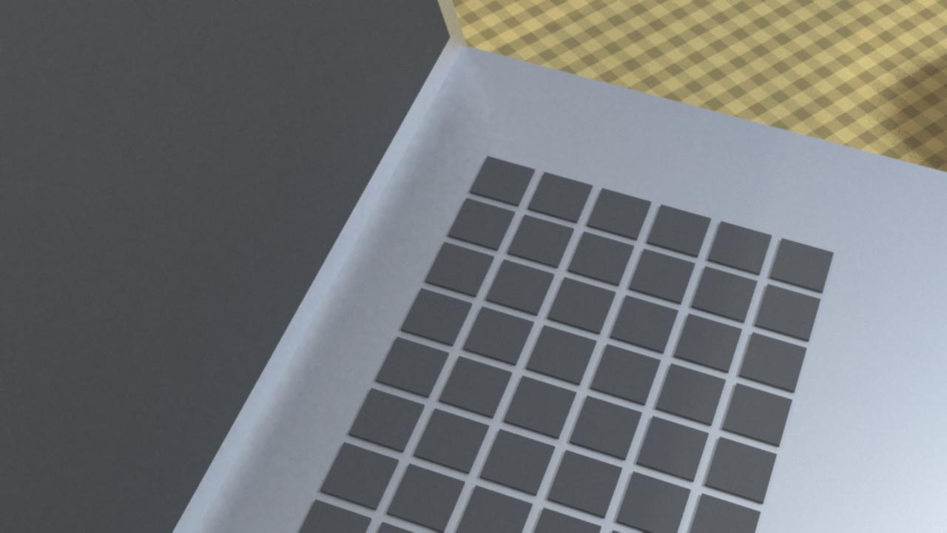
deeper object, the surface at (92, 55) vs the surface at (765, 460): the surface at (765, 460)
d(the surface at (765, 460), the surface at (92, 55)): 20.4 centimeters
distance from camera to the surface at (824, 39): 53.1 centimeters
the surface at (643, 195) camera range: 46.7 centimeters
d(the surface at (824, 39), the surface at (643, 195)): 11.2 centimeters
